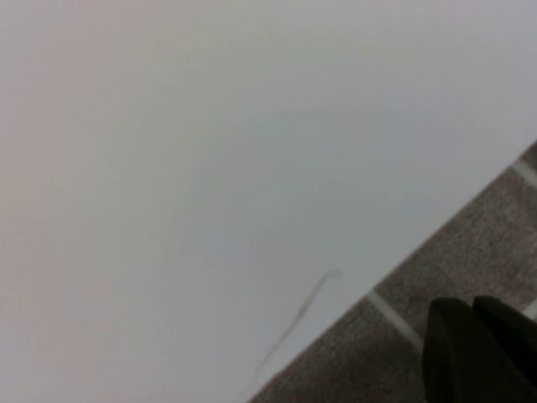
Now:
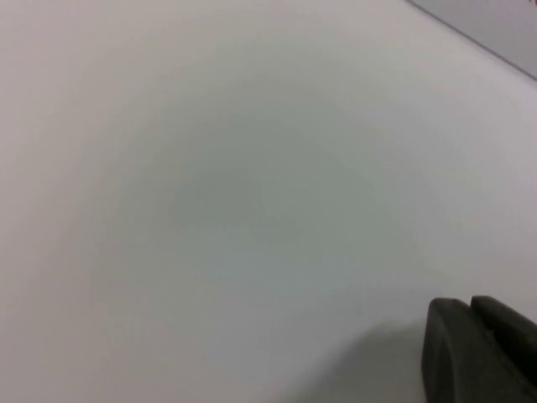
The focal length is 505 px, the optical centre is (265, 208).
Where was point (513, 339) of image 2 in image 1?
on the gripper
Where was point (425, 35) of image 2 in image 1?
out of view
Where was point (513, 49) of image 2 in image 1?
out of view
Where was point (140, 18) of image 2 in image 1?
out of view
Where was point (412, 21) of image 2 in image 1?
out of view
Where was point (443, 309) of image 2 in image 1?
on the gripper
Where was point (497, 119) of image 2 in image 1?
out of view
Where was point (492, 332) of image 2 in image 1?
on the gripper
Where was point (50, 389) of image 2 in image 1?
out of view
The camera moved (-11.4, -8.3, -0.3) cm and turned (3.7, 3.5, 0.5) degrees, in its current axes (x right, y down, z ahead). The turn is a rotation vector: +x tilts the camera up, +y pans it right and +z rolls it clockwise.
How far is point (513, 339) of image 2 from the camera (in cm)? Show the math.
Same point in image 1: it moves with the camera, so can't triangulate
Depth ≈ 9.1 cm
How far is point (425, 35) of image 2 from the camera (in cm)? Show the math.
Same point in image 1: out of view, so can't triangulate
Depth ≈ 19.3 cm
